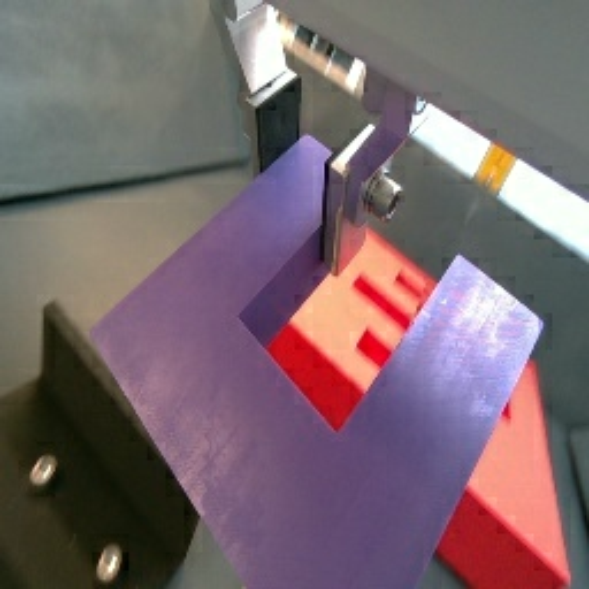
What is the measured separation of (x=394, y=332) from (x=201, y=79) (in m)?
0.394

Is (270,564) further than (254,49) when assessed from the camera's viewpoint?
No

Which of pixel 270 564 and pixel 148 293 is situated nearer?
pixel 270 564

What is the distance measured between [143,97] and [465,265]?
40.1 cm

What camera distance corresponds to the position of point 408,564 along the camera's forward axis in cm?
12.0

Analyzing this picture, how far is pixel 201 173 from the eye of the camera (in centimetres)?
49.6

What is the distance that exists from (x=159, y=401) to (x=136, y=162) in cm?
32.5

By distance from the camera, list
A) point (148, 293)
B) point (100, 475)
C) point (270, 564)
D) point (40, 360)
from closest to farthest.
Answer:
1. point (270, 564)
2. point (148, 293)
3. point (100, 475)
4. point (40, 360)

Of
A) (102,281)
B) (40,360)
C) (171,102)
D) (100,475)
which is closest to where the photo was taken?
(100,475)

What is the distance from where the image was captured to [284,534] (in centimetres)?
12.4

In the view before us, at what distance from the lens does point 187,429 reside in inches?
5.55

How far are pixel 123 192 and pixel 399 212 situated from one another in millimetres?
363

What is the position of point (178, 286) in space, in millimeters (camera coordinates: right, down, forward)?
(-52, -3, 171)

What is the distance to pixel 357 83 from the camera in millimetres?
529

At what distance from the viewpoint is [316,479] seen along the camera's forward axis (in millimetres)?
132

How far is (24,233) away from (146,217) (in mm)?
111

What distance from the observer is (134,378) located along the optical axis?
15.1 cm

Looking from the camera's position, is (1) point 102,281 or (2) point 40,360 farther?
(1) point 102,281

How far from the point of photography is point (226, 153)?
54.6 cm

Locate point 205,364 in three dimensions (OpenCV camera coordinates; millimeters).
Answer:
(-35, 23, 153)

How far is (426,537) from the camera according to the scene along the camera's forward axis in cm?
12.3

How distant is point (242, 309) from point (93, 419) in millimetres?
100

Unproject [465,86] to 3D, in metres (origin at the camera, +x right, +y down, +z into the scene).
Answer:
(0.044, -0.039, 0.088)
